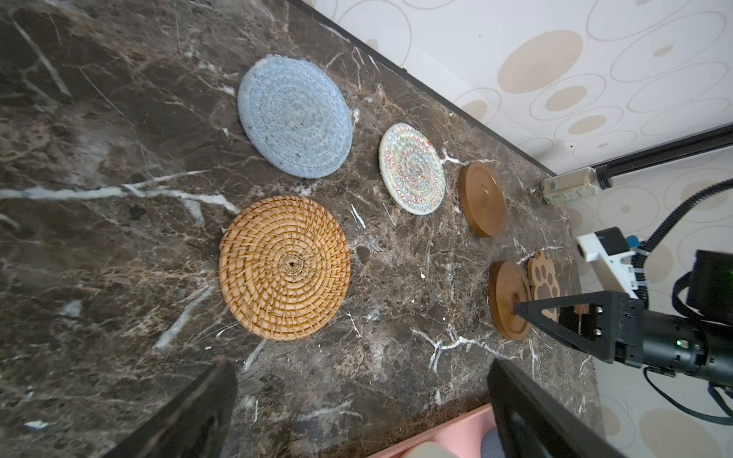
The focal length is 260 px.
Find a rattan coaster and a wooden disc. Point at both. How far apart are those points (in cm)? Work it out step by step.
Rattan coaster: at (283, 256), depth ≈ 20.2 cm
Wooden disc: at (479, 189), depth ≈ 38.4 cm
Difference across the image ≈ 24.7 cm
Depth difference = 38.4 - 20.2 = 18.2 cm
Straight-line distance = √(difference across the image² + depth difference²) = √(24.7² + 18.2²) = 30.7 cm
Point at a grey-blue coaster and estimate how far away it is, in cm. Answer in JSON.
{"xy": [291, 104], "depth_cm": 22.6}
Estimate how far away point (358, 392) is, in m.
0.225
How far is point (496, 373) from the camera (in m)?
0.092
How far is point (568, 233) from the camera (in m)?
0.610
